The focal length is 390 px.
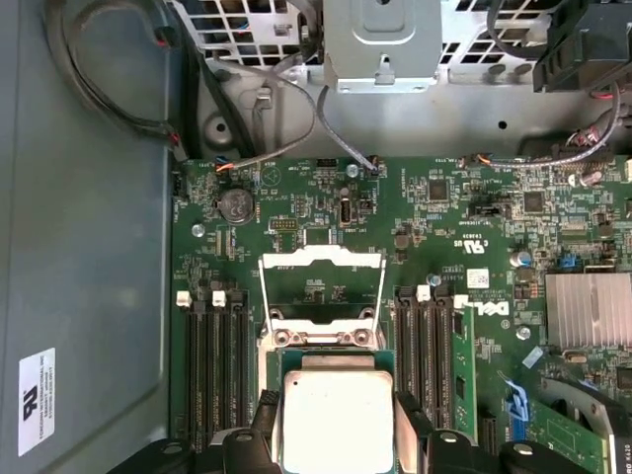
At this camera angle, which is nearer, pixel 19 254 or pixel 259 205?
pixel 19 254

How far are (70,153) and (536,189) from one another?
9.68 inches

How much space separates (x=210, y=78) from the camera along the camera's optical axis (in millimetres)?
255

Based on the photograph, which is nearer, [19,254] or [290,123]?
[19,254]

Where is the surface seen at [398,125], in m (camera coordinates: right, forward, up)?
(0.054, 0.257, 0.076)

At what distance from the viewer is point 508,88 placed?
0.844 ft

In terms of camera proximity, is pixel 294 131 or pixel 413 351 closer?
pixel 413 351

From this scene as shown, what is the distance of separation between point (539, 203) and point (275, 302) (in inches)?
6.77

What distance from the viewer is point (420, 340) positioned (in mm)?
228

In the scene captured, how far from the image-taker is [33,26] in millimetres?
126

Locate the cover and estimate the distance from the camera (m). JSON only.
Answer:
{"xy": [322, 256], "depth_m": 0.188}

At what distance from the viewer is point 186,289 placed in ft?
0.77

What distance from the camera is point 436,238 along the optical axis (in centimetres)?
23.7

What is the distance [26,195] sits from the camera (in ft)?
0.40

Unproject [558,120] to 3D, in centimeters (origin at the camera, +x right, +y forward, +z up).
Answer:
(16.0, 25.5, 7.9)

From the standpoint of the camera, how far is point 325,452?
0.466ft

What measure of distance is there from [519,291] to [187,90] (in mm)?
248

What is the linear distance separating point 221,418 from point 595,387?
22.3 cm
